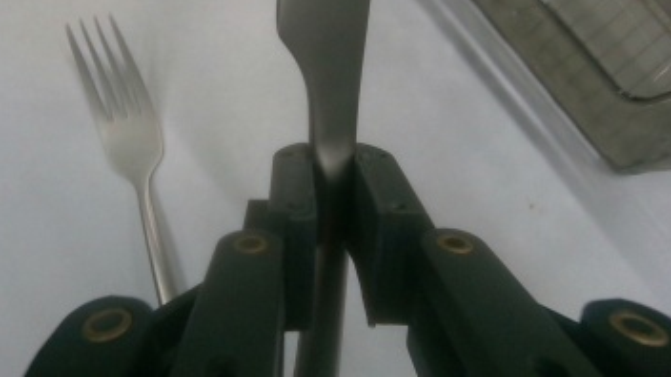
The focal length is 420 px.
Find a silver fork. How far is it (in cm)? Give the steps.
Position in the image: (122, 113)
Edges: (113, 165), (162, 148)
Size in pixels = √((162 - 113)² + (165 - 148)²) = 52 px
Actual size ≈ 2.1 cm
Distance = focal length × actual size / size in pixels = 420 × 2.1 / 52 = 17.0 cm
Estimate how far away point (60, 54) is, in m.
0.176
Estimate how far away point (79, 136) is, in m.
0.171
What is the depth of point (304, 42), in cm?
8.0
